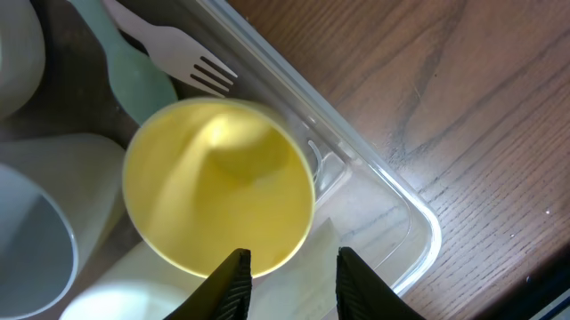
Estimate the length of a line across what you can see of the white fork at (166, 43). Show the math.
Actual size ~ 2.5 cm
Opposite edges: (154, 62), (176, 29)
Size in pixels = sqrt((176 - 154)**2 + (62 - 29)**2) = 40 px
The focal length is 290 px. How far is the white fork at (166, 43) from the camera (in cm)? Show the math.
Depth = focal length * actual size / size in pixels = 290 * 2.5 / 40 = 18.1 cm
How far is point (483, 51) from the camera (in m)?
0.187
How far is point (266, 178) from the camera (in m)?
0.189
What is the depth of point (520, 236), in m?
0.223
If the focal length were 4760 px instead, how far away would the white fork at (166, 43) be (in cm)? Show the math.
Depth = focal length * actual size / size in pixels = 4760 * 2.5 / 40 = 297.5 cm
